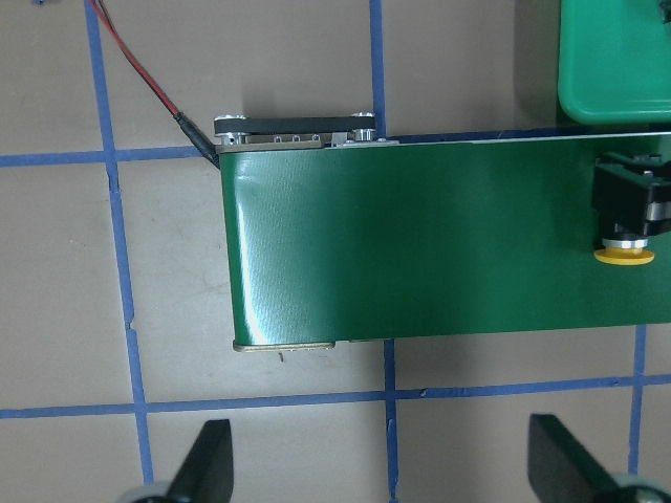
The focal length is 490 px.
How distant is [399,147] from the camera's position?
1.170 ft

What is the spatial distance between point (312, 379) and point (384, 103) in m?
0.26

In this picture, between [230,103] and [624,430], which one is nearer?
[230,103]

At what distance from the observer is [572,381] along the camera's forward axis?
466 mm

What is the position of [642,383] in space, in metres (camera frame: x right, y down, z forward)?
(0.293, 0.125, 0.467)

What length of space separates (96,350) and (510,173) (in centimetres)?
39.5

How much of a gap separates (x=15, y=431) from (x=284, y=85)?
416 mm

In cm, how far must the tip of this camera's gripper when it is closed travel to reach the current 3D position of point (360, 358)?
30.2

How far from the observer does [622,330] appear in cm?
45.8

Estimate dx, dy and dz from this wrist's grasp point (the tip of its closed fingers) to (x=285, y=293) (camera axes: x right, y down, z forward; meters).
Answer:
(-0.053, -0.026, 0.211)

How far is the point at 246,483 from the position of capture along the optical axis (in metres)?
0.48

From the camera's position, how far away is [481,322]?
0.38 meters

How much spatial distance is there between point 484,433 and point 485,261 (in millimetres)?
200

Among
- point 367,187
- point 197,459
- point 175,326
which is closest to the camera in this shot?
point 197,459

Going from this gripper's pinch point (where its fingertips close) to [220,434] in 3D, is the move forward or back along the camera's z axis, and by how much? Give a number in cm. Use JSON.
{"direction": "back", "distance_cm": 2.6}

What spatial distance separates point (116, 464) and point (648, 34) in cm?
62.4

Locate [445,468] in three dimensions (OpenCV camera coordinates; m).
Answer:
(0.105, 0.213, 0.479)

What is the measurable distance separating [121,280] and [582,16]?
1.518 feet

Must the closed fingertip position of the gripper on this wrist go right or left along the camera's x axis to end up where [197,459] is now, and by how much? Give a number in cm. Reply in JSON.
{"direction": "left", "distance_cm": 4.7}

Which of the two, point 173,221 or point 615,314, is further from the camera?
point 173,221

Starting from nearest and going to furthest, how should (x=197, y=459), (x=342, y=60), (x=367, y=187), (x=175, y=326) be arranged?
1. (x=197, y=459)
2. (x=367, y=187)
3. (x=342, y=60)
4. (x=175, y=326)

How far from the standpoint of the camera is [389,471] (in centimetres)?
47.9

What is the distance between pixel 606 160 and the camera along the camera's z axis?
0.35m

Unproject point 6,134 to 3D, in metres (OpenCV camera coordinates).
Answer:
(-0.288, -0.103, 0.420)

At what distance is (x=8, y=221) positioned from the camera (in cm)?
43.3

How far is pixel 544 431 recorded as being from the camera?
0.438ft

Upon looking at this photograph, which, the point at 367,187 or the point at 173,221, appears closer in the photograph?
the point at 367,187
